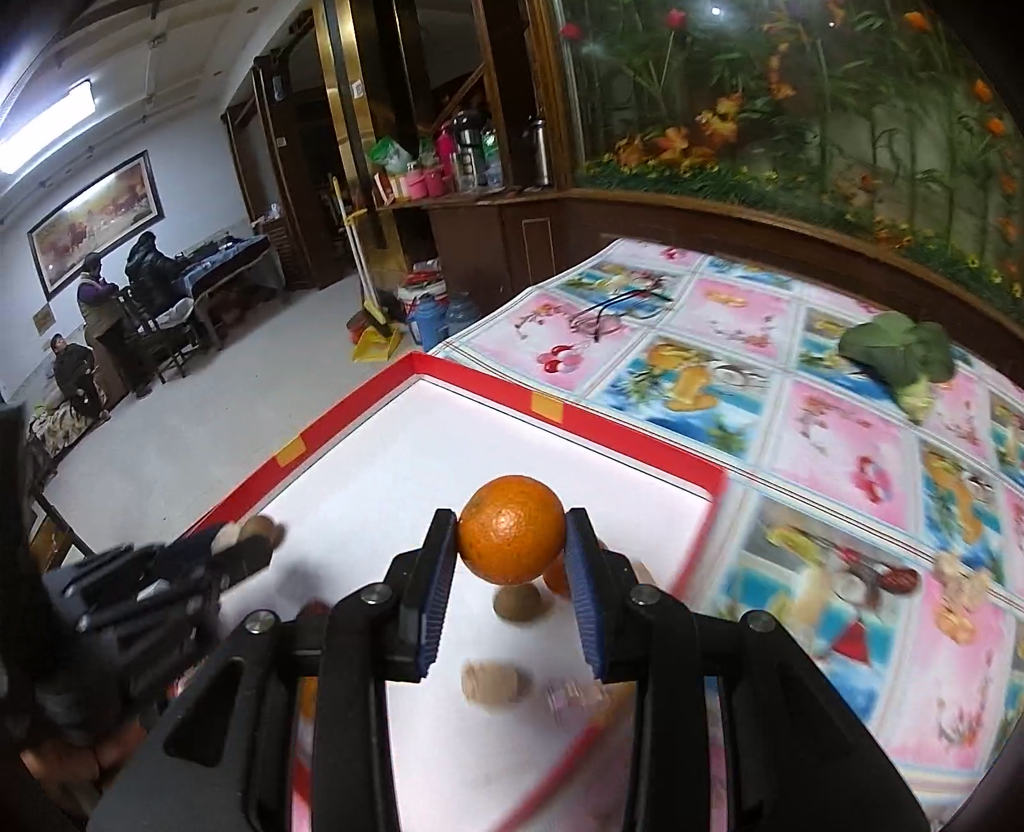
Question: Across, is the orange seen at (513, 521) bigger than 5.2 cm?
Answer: No

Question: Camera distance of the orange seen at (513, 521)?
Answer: I'd say 11 cm.

